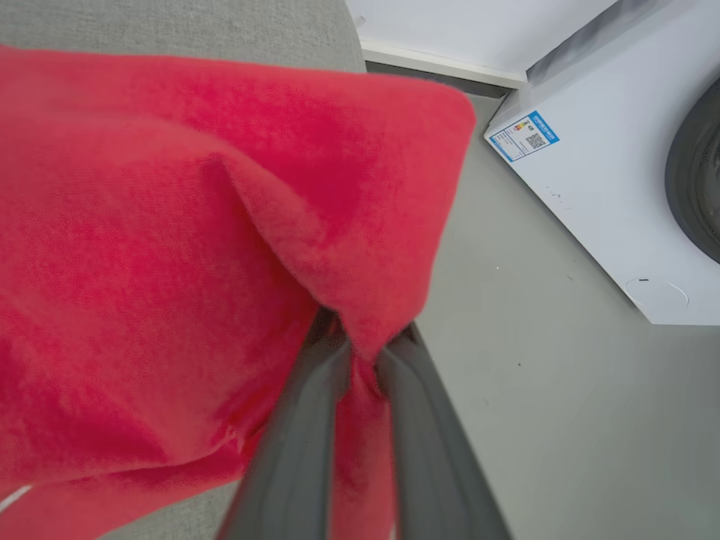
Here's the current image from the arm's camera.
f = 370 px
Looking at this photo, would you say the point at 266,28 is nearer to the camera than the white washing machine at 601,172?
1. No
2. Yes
2.
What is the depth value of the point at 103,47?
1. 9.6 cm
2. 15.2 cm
2.
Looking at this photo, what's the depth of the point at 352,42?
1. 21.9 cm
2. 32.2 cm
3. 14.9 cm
1.
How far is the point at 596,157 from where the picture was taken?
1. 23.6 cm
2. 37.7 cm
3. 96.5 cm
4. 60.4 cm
4.
